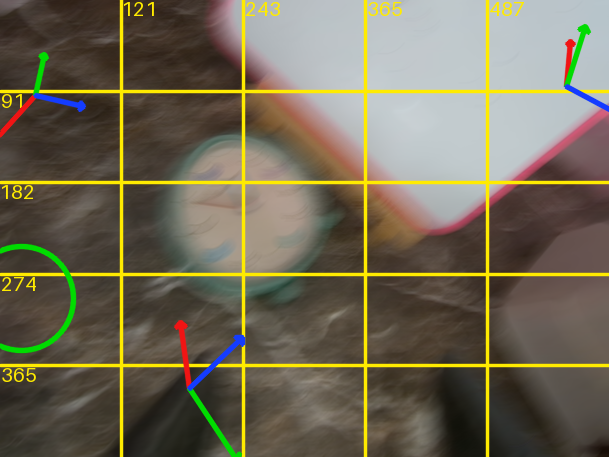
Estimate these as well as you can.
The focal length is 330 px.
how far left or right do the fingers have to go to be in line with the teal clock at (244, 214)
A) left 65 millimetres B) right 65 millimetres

A) left 65 millimetres

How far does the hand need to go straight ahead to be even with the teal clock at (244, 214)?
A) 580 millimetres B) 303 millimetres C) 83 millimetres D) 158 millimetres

D) 158 millimetres

